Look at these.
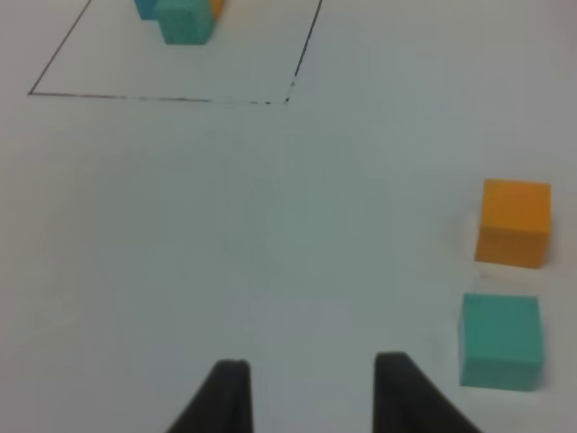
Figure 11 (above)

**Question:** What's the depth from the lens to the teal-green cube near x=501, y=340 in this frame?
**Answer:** 34.4 cm.

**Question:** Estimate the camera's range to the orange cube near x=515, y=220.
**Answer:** 39.0 cm.

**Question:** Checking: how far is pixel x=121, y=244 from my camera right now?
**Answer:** 45.8 cm.

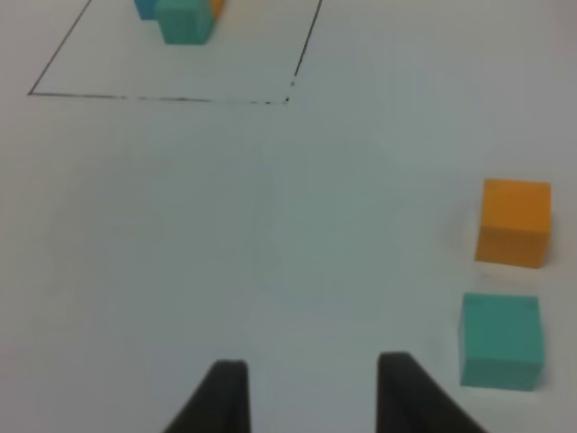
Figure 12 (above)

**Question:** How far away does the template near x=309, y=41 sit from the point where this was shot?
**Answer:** 58.9 cm.

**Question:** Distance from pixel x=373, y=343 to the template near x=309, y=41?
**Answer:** 31.5 cm.

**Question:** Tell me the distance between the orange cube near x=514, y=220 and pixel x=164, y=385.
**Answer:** 23.4 cm.

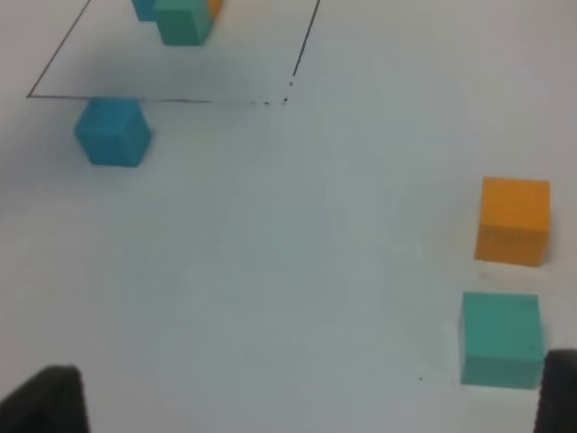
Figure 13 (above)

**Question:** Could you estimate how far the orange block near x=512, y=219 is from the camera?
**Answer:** 39.0 cm.

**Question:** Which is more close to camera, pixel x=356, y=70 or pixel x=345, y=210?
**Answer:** Pixel x=345, y=210.

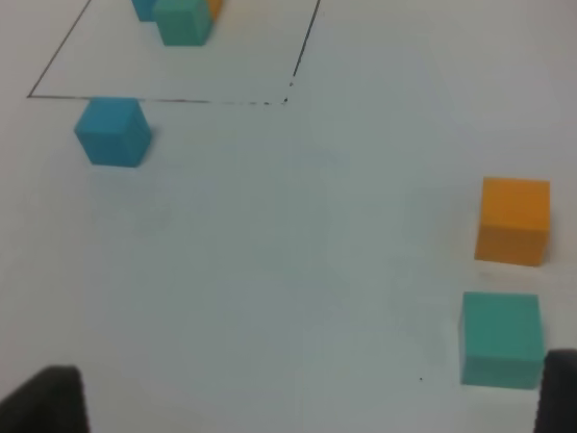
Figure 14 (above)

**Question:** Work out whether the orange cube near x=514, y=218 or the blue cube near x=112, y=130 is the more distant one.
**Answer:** The blue cube.

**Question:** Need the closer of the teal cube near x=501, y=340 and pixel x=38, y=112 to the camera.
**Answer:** The teal cube near x=501, y=340.

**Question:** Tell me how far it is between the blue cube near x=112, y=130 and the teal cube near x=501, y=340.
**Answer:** 31.2 cm.

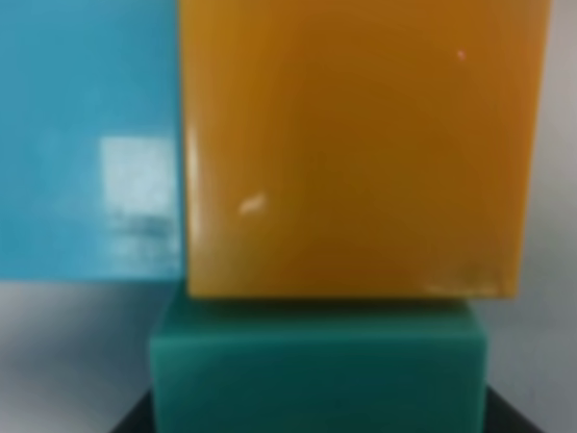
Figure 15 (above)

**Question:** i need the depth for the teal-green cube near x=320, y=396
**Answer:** 7.6 cm.

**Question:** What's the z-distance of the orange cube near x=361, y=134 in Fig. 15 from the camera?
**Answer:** 7.1 cm.

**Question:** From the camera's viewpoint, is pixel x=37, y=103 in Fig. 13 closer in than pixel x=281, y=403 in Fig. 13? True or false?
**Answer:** False.

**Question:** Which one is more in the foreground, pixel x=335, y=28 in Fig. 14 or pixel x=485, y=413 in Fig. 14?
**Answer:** Pixel x=485, y=413 in Fig. 14.

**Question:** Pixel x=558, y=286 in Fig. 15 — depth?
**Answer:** 11.0 cm.

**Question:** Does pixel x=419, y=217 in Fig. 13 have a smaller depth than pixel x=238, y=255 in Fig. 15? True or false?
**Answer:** False.

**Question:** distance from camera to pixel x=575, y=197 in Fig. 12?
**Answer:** 44.3 cm.

